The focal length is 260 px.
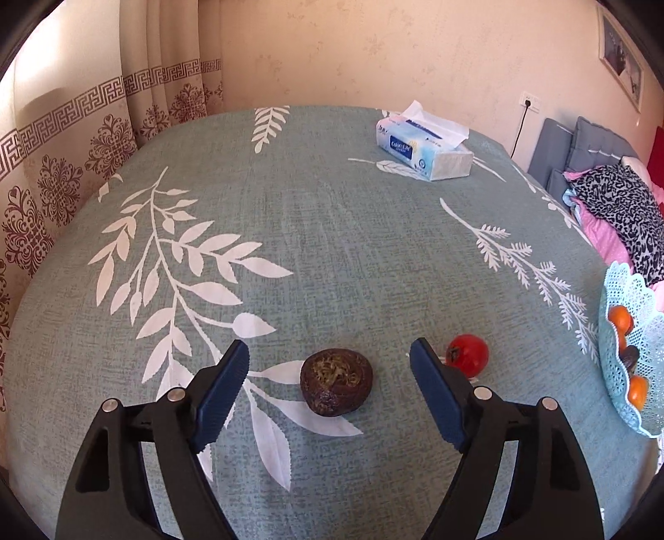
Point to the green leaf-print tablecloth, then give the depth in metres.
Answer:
[316,233], 0.222 metres

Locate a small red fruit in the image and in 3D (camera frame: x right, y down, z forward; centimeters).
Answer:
[467, 357], at (8.3, 5.0, 13.2)

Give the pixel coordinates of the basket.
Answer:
(631, 345)

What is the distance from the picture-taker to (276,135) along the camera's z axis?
353 millimetres

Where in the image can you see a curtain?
(83, 137)

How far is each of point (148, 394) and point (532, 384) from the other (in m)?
0.270

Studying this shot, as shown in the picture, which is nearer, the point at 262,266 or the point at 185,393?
the point at 185,393

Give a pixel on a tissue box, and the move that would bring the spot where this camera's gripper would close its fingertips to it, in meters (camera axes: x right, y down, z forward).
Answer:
[424, 148], offset (0.120, -0.193, 0.147)

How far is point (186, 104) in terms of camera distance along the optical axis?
52.0cm

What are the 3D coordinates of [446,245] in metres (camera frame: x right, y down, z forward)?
(0.111, -0.028, 0.223)

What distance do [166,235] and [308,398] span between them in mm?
197

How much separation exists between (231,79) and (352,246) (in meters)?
1.035

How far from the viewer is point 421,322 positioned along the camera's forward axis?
170 millimetres

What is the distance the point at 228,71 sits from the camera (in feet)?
2.399

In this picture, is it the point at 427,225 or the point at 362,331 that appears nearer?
the point at 362,331

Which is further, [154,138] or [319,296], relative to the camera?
[154,138]

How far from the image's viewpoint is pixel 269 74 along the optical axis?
775mm

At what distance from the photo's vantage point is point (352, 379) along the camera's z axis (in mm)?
124

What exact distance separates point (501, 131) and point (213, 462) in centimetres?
159.0

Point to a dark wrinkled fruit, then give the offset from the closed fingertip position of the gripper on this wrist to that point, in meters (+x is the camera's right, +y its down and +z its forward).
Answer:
(336, 387), offset (0.004, 0.023, -0.010)

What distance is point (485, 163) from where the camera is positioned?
1.216ft

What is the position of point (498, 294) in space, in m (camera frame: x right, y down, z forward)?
(0.148, 0.018, 0.188)

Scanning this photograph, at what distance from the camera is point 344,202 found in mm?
250
